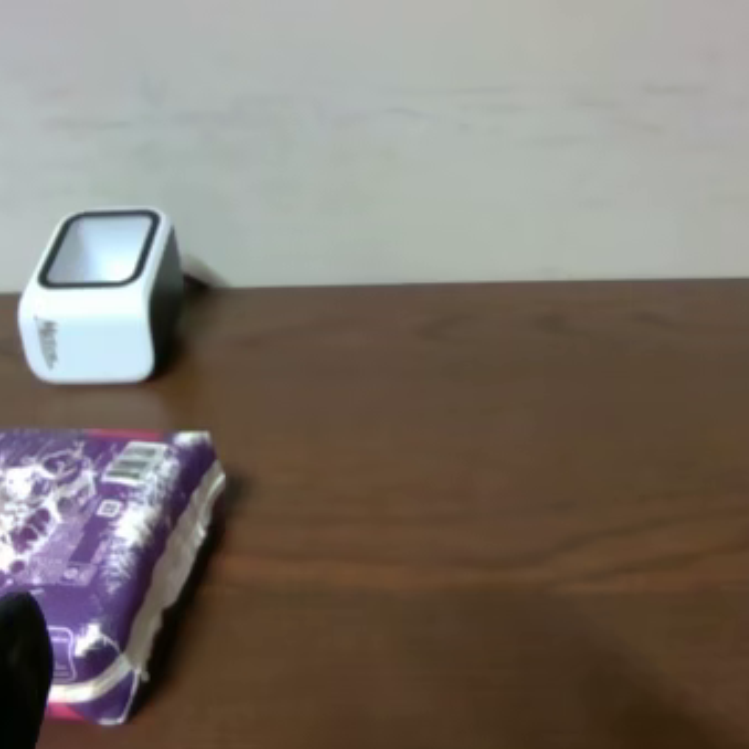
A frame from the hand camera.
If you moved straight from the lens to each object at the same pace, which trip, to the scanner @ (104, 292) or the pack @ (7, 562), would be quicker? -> The pack.
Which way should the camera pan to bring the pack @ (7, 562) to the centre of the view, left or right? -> Left.
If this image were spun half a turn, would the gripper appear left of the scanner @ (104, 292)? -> Yes.
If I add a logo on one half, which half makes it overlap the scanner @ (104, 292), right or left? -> Left.
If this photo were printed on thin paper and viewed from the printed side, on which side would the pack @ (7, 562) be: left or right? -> Left.
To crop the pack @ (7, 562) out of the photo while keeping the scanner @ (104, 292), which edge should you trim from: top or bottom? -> Bottom.
